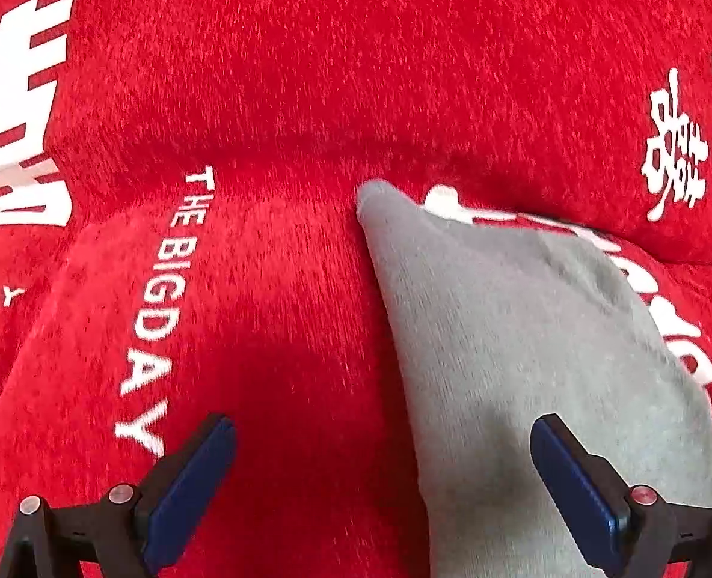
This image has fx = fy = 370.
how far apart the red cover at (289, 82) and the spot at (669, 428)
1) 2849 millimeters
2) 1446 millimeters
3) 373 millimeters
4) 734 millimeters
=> 3
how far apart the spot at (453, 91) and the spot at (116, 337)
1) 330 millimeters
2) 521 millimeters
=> 1
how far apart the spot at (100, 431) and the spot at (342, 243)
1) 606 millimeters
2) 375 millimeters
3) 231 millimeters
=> 3
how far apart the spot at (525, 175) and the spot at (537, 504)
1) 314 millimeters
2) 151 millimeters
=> 1
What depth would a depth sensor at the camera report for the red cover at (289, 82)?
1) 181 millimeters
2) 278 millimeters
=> 2
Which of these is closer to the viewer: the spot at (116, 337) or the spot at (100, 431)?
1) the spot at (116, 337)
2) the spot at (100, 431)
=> 2
